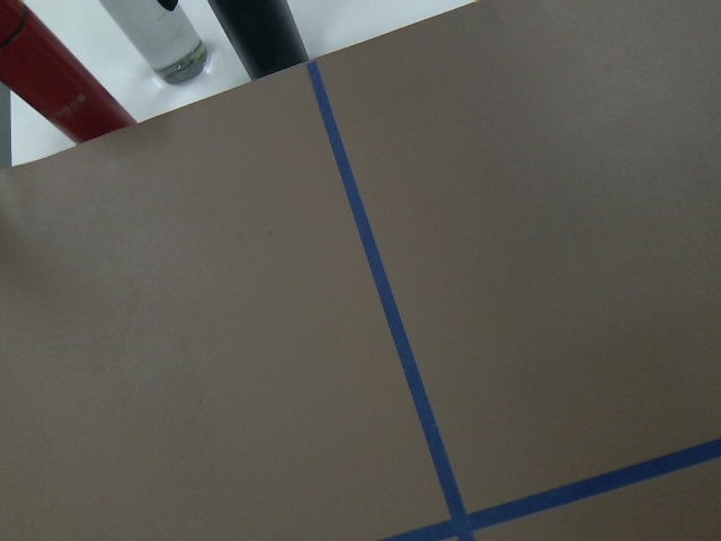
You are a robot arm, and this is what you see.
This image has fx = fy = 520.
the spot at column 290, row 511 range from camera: 33.9 centimetres
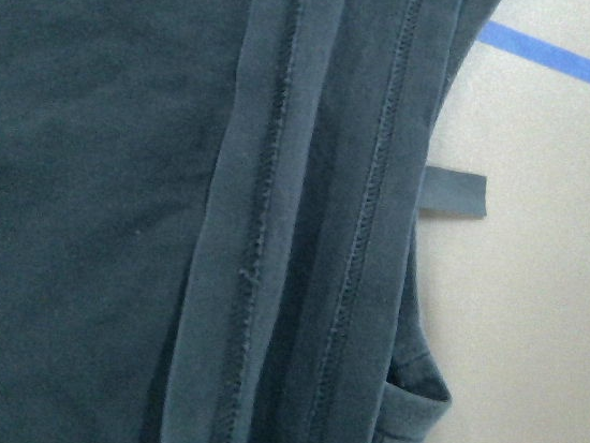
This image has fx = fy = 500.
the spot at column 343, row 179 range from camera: 17.4 centimetres
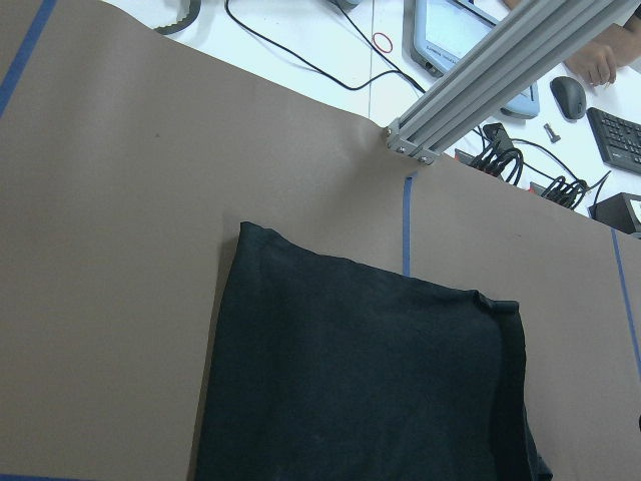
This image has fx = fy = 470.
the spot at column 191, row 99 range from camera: 45.5 centimetres
